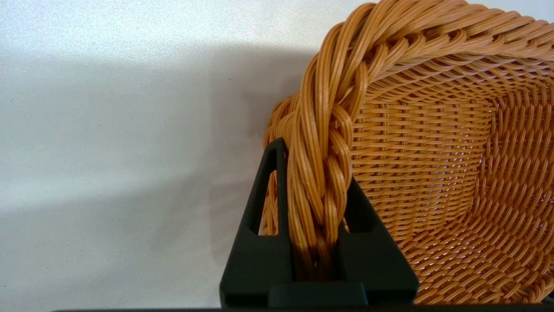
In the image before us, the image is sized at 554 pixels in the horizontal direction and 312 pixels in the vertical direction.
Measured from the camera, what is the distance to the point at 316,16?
0.154 meters

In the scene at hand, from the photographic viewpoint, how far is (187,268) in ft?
0.491

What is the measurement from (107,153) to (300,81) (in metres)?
0.102

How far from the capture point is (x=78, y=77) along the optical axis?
10.4 centimetres

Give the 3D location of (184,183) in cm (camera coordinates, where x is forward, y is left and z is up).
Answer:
(13.7, 4.8, -1.2)

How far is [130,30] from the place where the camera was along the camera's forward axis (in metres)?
0.109

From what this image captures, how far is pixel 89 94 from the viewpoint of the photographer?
4.22 inches

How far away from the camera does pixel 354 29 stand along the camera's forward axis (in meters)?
0.079

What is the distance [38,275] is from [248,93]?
12.0 centimetres

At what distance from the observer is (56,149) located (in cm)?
10.6

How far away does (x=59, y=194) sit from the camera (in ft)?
0.361

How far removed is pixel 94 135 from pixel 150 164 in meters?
0.025

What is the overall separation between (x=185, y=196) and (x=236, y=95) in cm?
5.7

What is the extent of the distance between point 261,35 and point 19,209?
125 millimetres

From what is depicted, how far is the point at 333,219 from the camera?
0.075 meters

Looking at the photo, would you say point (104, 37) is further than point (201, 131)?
No

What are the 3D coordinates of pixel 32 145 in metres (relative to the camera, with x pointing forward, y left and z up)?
(0.102, 0.092, 0.005)

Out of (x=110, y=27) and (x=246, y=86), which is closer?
(x=110, y=27)

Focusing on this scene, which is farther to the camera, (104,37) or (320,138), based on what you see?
(104,37)

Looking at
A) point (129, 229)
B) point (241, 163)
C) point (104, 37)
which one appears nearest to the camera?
point (104, 37)

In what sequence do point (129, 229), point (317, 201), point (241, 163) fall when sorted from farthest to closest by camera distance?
point (241, 163) > point (129, 229) > point (317, 201)

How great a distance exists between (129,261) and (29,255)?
3.7cm

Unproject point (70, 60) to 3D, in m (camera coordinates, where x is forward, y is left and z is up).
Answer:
(0.102, 0.077, 0.036)
